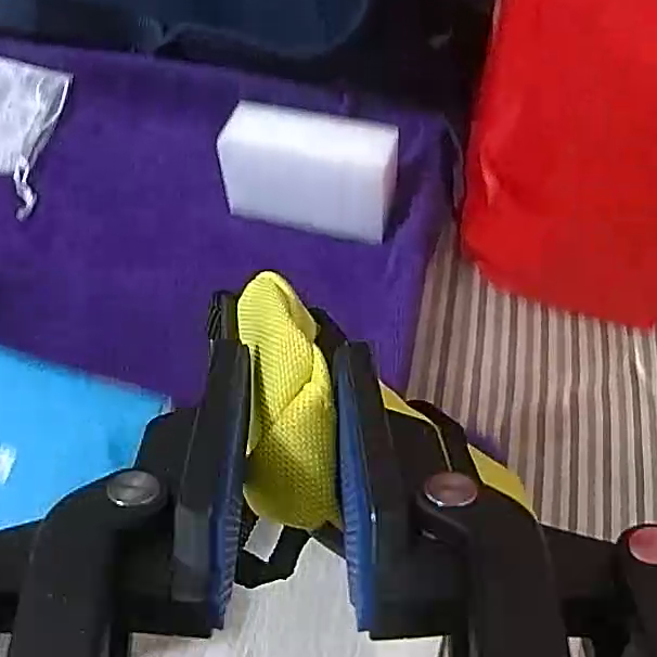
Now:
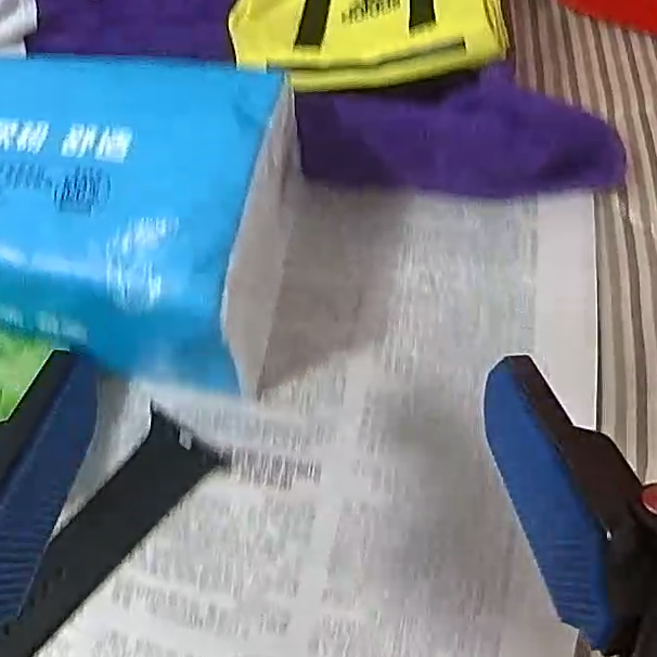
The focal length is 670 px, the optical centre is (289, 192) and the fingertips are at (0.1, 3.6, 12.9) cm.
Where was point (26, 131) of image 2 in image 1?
out of view
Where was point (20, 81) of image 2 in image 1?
out of view
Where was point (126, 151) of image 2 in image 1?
[8, 472]
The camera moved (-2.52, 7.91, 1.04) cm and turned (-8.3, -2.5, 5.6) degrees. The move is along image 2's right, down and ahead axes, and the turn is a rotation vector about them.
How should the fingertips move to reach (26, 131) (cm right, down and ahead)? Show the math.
Same point in image 1: out of view, so can't triangulate
Depth ≈ 19.7 cm
Right of the camera ≈ -8.2 cm
Down from the camera ≈ -1.9 cm
From the fingertips = (right, down, depth) − fingertips = (-8.2, -1.9, 19.7) − (0.1, 3.6, 12.9) = (-8.3, -5.5, 6.8) cm
Would the fingertips close on that exact spot? no
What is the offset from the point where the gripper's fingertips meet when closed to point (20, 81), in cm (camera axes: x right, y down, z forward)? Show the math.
Same point in image 1: out of view, so can't triangulate
Depth ≈ 21.3 cm
Right of the camera ≈ -9.2 cm
Down from the camera ≈ -3.8 cm
From the fingertips = (right, down, depth) − fingertips = (-9.2, -3.8, 21.3) − (0.1, 3.6, 12.9) = (-9.3, -7.4, 8.4) cm
Would the fingertips close on that exact spot? no
